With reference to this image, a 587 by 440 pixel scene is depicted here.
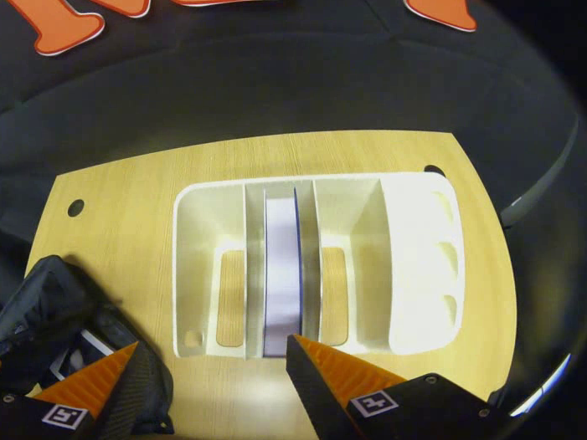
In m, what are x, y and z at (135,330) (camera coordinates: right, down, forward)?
(-0.264, 0.226, 0.372)

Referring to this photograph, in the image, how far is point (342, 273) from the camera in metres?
0.44

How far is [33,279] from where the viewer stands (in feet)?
1.05

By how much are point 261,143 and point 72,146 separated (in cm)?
44.4

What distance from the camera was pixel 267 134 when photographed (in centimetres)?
58.9

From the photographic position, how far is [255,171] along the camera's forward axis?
549mm

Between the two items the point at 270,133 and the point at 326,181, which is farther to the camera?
the point at 270,133

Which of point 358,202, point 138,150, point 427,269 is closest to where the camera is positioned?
point 427,269

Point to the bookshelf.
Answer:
(311, 261)

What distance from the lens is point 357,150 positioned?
58.5 cm

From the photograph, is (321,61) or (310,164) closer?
(321,61)

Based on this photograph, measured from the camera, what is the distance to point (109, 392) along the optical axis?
6.6 cm

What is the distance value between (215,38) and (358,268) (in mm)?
448

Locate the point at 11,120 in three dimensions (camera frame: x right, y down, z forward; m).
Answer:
(-0.509, -0.248, 0.260)

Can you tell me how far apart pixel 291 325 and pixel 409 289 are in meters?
0.16

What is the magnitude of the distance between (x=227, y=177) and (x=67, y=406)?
0.53 metres

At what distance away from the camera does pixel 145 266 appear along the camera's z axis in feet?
1.45

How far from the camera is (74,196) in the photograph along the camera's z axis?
51.6 centimetres
